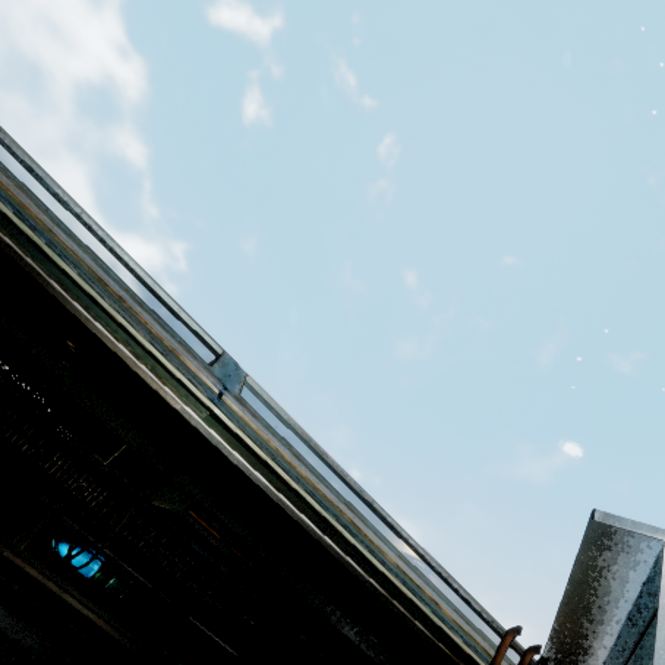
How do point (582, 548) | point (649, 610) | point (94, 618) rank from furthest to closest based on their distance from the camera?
point (94, 618) → point (582, 548) → point (649, 610)

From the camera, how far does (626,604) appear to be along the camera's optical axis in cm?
117

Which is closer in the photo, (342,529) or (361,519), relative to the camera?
(342,529)

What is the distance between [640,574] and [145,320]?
6.12 feet

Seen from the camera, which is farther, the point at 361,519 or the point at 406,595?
the point at 361,519

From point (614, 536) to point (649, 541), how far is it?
0.07m

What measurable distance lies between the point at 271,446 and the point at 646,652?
1.43m

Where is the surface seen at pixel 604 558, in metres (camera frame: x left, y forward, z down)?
(-0.69, 1.12, 0.58)

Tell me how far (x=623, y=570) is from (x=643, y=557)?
8 cm

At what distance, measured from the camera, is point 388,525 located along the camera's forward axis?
123 inches

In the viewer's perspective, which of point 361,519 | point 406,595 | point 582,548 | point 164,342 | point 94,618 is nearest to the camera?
point 582,548

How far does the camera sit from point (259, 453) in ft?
5.24

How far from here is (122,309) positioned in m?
1.80

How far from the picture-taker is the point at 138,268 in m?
2.71

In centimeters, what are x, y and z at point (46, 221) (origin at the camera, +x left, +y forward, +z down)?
(110, 190, -41)

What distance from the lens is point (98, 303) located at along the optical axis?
150 centimetres

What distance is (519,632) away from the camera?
6.60 ft

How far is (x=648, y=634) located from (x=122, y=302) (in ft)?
6.39

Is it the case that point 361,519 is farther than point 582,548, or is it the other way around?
point 361,519

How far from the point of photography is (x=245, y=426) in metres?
1.90

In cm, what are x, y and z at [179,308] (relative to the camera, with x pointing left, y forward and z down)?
(87, 275, -13)

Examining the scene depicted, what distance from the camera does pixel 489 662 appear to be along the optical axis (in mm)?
2108

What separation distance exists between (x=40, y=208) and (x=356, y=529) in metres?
1.88
